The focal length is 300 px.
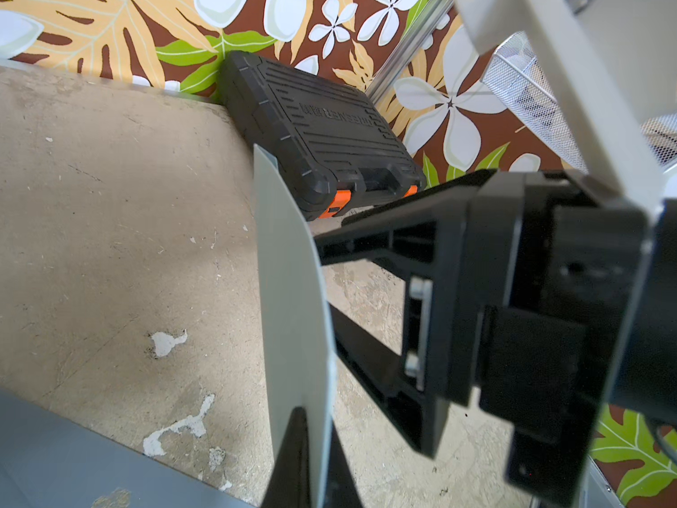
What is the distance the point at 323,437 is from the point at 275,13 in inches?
22.29

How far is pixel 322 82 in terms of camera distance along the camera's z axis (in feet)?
1.950

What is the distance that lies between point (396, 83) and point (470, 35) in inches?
28.99

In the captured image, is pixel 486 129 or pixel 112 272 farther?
pixel 486 129

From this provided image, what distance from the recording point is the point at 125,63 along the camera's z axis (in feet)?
1.288

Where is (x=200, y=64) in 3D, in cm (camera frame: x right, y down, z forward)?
(-21.8, -27.9, 45.7)

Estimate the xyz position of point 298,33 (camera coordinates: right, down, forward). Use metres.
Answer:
(-0.071, -0.357, 0.516)

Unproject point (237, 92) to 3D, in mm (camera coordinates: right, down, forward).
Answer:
(-155, -229, 444)

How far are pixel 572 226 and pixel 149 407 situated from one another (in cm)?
27.9

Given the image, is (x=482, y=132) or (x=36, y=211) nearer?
(x=36, y=211)

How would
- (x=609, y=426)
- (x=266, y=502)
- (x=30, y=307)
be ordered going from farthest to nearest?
(x=609, y=426), (x=30, y=307), (x=266, y=502)

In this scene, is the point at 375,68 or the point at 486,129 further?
the point at 375,68

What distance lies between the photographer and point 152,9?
0.365 metres

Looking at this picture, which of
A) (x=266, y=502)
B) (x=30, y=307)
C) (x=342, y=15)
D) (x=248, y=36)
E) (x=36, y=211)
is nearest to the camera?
(x=266, y=502)

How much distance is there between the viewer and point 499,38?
9.1 centimetres

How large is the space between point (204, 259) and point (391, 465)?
0.963 ft

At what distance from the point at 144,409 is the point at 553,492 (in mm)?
257

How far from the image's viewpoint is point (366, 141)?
567mm

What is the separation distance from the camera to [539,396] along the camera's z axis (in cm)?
6.6

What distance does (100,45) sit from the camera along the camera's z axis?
0.361 m

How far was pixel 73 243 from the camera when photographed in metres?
0.248

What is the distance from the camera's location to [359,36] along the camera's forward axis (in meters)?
0.603

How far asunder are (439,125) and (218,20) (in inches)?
18.98
